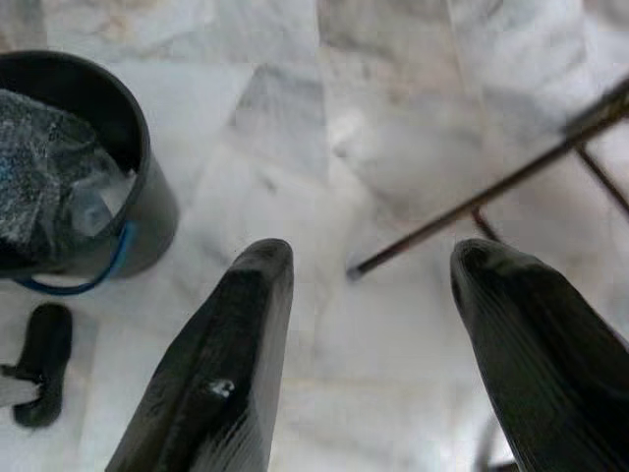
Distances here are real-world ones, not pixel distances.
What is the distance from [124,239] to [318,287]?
1.210 ft

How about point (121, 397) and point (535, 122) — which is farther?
point (535, 122)

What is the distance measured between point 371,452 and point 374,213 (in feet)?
1.43

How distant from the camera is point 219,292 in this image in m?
0.07

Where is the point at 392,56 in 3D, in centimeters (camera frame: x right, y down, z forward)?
(18.5, -39.2, 88.5)

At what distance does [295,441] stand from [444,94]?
76.5 cm

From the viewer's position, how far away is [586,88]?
0.90m

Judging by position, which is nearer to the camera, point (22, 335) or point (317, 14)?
point (22, 335)

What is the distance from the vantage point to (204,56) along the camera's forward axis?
84.9 centimetres

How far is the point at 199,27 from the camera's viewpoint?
86.4 cm

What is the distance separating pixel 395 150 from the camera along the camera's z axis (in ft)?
2.76

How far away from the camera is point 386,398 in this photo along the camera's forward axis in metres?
0.71

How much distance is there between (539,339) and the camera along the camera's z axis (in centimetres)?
6.2

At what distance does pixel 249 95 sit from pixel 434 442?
75.8 centimetres

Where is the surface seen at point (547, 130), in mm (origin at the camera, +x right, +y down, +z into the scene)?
(530, -227, 878)

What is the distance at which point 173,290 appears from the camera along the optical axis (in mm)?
726

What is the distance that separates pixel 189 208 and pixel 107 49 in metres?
0.40

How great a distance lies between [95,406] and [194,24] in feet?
2.56

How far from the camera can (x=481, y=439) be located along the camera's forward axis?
0.71m

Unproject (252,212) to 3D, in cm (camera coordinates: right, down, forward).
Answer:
(-11.3, -3.7, 77.5)

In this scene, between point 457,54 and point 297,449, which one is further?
point 457,54
